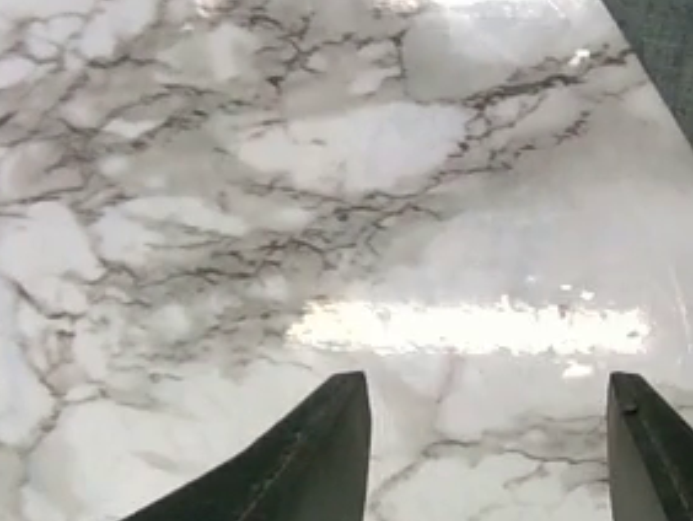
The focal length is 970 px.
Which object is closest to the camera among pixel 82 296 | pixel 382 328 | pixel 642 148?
pixel 642 148

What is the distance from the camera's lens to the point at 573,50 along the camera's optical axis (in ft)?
0.824

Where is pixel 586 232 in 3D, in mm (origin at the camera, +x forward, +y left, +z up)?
(262, -66, 8)

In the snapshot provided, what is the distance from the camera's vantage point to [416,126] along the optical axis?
27.7cm

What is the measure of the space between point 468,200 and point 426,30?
4.9 centimetres

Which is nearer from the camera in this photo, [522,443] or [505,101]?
[505,101]

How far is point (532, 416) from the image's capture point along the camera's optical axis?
28.3cm

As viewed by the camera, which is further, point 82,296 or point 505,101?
point 82,296

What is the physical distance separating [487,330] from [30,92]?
170 mm

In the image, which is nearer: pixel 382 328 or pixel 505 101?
pixel 505 101

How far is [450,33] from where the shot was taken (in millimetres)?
266

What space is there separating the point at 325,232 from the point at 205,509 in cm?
20.5

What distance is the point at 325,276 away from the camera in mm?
304

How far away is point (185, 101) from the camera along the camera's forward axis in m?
0.311

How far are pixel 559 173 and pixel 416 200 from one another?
1.73 inches

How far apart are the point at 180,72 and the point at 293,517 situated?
0.225 metres

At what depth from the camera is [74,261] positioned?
34.6 cm

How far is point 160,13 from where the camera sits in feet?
1.007

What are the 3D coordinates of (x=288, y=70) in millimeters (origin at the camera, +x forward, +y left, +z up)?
(292, 16, 56)

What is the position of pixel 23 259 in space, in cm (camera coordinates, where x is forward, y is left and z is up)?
(35.7, 10.9, 0.0)

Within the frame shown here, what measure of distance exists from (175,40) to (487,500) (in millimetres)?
170

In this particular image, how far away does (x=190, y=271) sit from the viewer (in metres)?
0.326

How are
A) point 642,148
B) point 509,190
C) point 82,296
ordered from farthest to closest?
point 82,296 → point 509,190 → point 642,148
